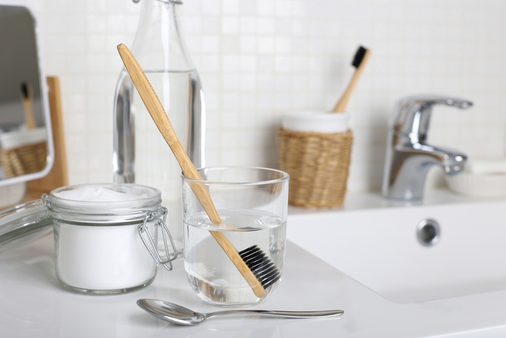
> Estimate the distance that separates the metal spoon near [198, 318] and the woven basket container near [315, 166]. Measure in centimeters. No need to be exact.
40cm
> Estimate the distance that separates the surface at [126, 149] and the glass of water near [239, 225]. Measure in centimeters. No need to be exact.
15cm
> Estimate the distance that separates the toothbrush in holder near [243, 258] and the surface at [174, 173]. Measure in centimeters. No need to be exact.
14cm
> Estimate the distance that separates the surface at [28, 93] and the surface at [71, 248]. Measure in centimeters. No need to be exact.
32cm
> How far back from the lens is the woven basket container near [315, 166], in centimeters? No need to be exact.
85cm
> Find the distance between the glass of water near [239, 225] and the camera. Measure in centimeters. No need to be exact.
51cm
